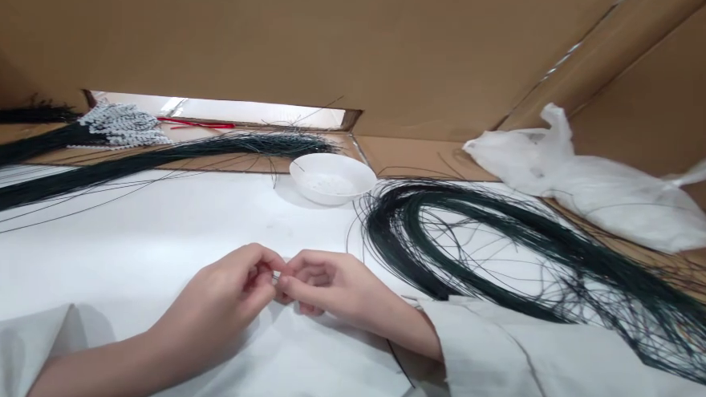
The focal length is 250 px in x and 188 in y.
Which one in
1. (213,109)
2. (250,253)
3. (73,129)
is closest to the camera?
(250,253)

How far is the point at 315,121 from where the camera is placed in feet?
1.883

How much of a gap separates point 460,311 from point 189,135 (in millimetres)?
479

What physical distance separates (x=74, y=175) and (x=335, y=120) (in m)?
0.507

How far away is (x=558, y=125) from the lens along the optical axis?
456mm

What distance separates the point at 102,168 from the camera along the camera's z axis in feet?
0.901

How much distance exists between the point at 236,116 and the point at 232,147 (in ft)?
0.523

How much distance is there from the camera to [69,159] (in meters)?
0.277

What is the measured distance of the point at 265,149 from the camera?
0.385 meters

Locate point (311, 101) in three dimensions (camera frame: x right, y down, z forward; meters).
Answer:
(-0.079, -0.243, 0.467)

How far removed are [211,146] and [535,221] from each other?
0.513 meters

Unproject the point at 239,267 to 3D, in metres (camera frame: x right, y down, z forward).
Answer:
(-0.081, 0.067, 0.170)

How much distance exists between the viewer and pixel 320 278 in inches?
9.27

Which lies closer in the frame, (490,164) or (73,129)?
(73,129)

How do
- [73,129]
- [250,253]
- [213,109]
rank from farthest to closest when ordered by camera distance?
[213,109] > [73,129] > [250,253]

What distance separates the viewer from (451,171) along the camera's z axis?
50.4cm

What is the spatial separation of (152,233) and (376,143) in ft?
1.440

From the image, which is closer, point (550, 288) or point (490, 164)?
point (550, 288)

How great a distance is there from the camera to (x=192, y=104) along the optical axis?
49.7cm

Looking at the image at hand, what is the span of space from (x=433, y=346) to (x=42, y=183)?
1.506 ft

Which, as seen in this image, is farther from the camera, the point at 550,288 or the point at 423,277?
the point at 550,288

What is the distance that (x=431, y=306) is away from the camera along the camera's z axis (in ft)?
0.708

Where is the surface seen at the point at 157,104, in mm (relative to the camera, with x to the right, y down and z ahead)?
(-416, -271, 459)
